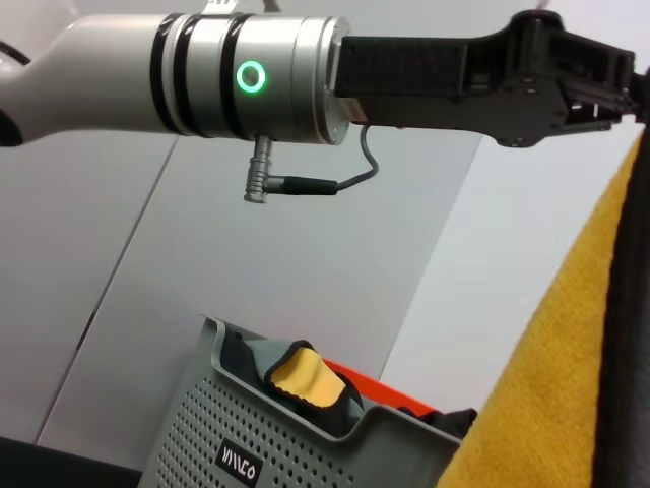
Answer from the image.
I'd like the distance from the camera to the spot at pixel (190, 188).
Answer: 708 mm.
The spot at pixel (148, 395) — depth?
Answer: 708 mm.
How far back from the lens is the storage box located at (305, 437)?
Answer: 460 mm.
Give me the direct distance from the spot at pixel (38, 124) to the storage box located at (305, 437).
Answer: 279 mm.
What's the camera's distance to the spot at pixel (38, 124)?
Answer: 339 mm.
